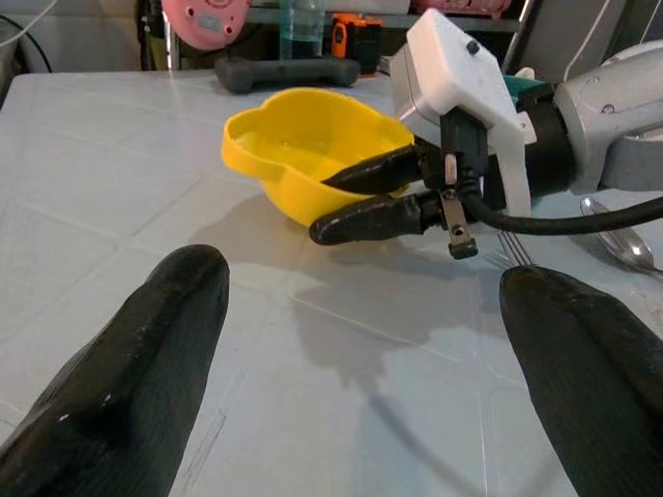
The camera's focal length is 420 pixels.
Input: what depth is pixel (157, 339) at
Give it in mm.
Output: 64 millimetres
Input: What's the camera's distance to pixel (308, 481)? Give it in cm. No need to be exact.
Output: 15 centimetres
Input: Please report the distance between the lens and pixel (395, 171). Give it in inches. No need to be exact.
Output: 10 inches
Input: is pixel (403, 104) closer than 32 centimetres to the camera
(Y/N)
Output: Y
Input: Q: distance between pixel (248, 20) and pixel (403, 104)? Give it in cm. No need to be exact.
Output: 58 centimetres
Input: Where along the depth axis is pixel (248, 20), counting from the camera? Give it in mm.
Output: 645 millimetres
